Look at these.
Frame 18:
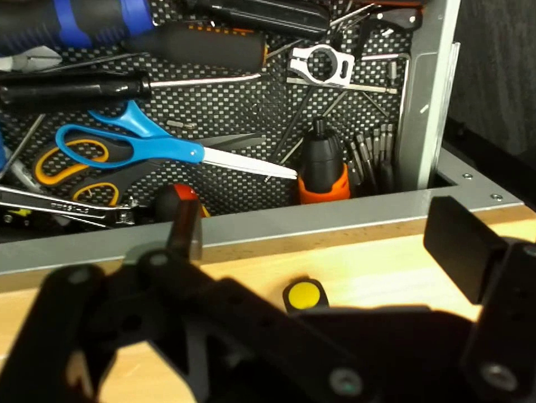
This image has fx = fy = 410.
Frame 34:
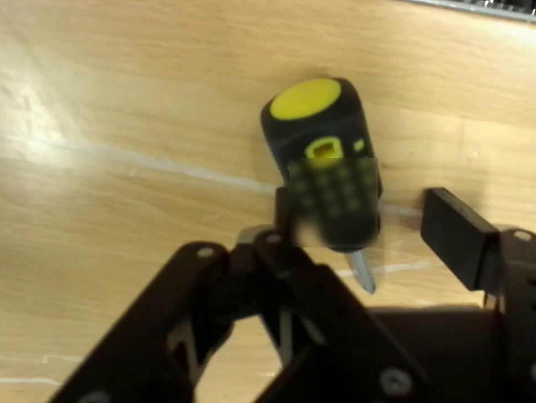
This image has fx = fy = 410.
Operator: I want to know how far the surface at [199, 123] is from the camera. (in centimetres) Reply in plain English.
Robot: The z-distance from the camera to the surface at [199, 123] is 17.4 centimetres.
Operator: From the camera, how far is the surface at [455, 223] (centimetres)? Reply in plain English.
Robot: From where the picture was taken, the surface at [455, 223] is about 14.2 centimetres away.
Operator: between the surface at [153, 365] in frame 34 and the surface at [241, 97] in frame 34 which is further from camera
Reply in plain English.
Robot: Ranking the surface at [153, 365] in frame 34 and the surface at [241, 97] in frame 34 by depth, the farther comes out as the surface at [241, 97] in frame 34.
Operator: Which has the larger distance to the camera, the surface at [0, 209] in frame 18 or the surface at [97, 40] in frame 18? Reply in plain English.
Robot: Measured from the camera, the farther of the surface at [0, 209] in frame 18 and the surface at [97, 40] in frame 18 is the surface at [0, 209] in frame 18.
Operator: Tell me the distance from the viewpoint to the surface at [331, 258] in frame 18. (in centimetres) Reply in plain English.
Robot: In camera coordinates, the surface at [331, 258] in frame 18 has a depth of 32.3 centimetres.
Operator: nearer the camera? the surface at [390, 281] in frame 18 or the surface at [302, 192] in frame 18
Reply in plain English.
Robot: When the surface at [390, 281] in frame 18 and the surface at [302, 192] in frame 18 are compared by distance to the camera, the closer is the surface at [390, 281] in frame 18.
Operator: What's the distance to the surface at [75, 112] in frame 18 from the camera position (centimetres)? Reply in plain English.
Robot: The distance from the camera to the surface at [75, 112] in frame 18 is 36.2 centimetres.
